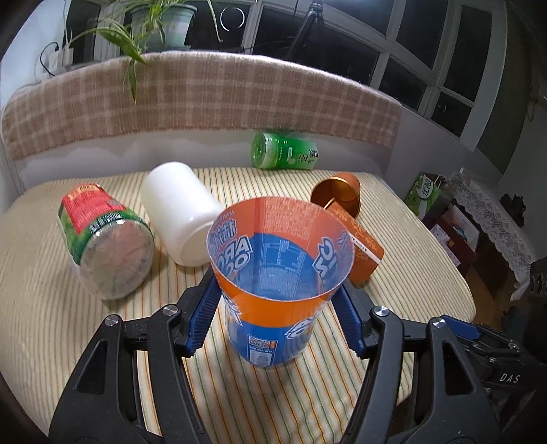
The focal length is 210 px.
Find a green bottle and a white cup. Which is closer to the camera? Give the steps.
Green bottle: pixel (270, 150), depth ≈ 33.7 cm
White cup: pixel (181, 208), depth ≈ 16.6 cm
Compare the depths: 16.6 < 33.7
Answer: white cup
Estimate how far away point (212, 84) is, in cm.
26.9
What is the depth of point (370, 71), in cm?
105.1
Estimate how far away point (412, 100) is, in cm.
128.1
